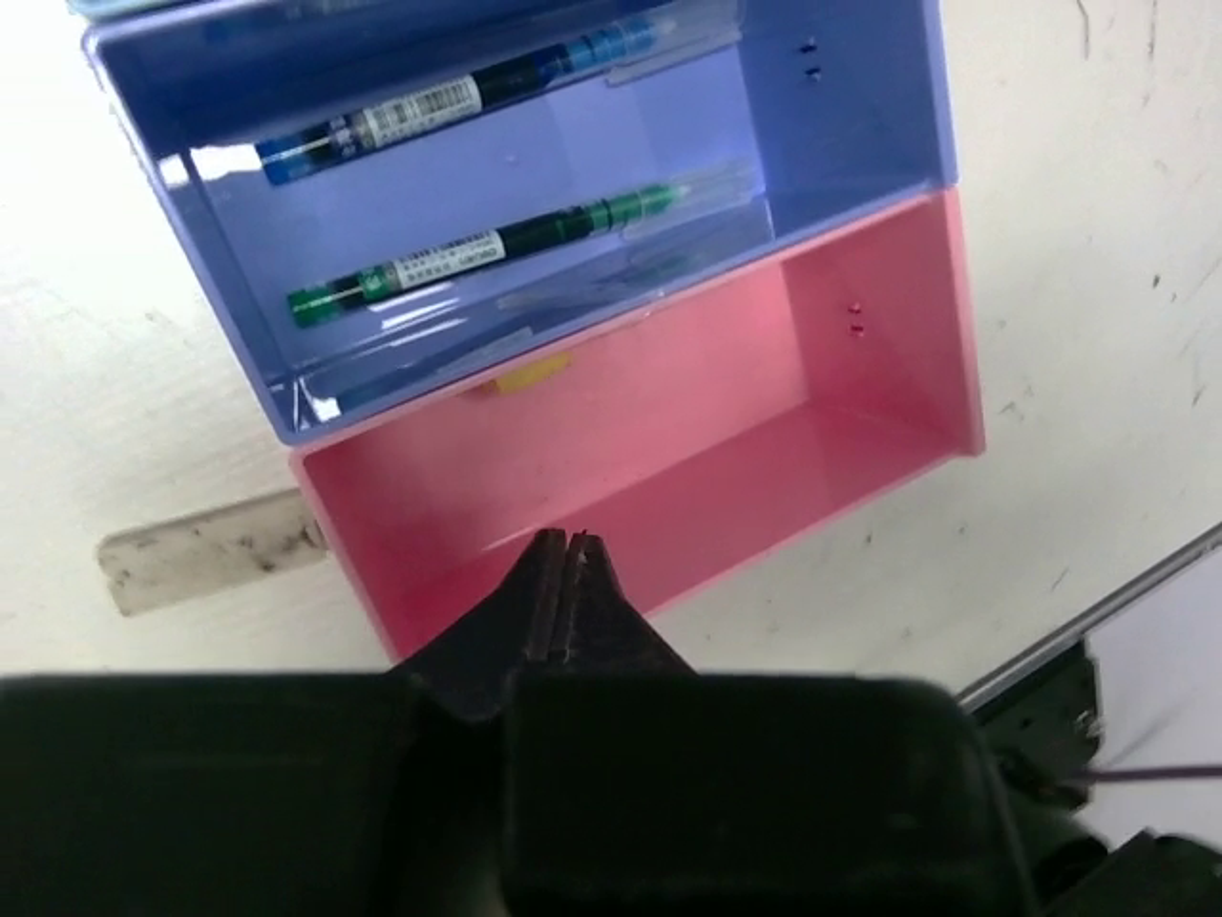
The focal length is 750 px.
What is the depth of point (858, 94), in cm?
19.2
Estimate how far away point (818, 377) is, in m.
0.260
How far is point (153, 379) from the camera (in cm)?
19.6
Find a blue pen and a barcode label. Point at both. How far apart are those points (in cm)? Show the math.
Blue pen: pixel (354, 134), depth: about 18.9 cm
Barcode label: pixel (417, 113), depth: about 19.4 cm
Offset across the image: about 1.7 cm
Depth offset = 19.4 - 18.9 = 0.5 cm
Distance = sqrt(offset across the image^2 + depth offset^2) = sqrt(1.7^2 + 0.5^2) = 1.8 cm
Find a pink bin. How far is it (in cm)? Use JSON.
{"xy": [732, 415], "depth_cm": 26.1}
